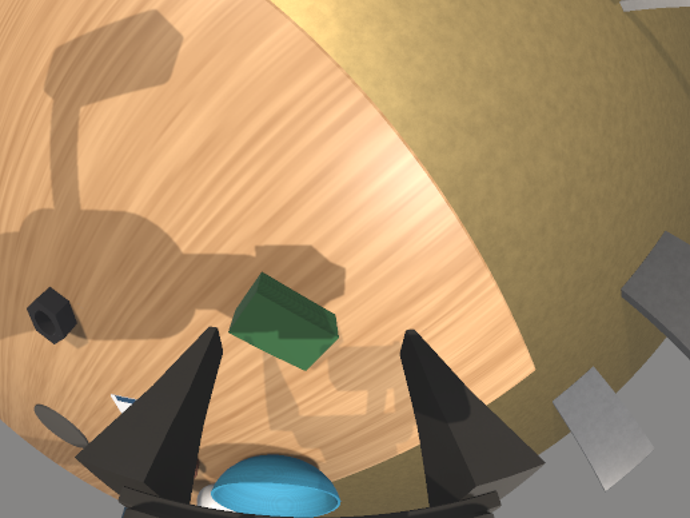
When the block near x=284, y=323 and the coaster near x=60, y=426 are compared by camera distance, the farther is the coaster.
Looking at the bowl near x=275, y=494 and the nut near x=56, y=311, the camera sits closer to the nut.
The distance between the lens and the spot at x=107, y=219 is 0.14 m.
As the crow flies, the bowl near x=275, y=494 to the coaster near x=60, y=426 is 0.32 m.
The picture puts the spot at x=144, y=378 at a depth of 0.20 m.
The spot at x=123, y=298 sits 0.16 m from the camera.
